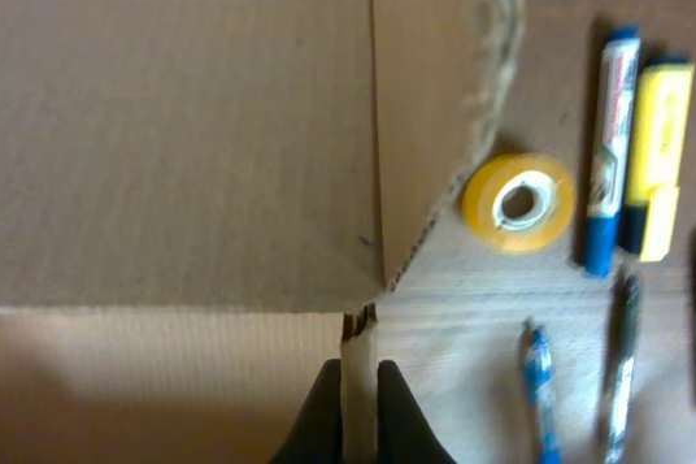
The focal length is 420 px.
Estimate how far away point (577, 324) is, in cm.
27.1
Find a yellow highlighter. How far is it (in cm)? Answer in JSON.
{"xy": [664, 89], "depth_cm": 23.2}
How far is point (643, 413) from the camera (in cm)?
29.7
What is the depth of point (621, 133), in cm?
23.3
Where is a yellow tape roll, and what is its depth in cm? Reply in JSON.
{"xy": [520, 234], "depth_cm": 23.2}
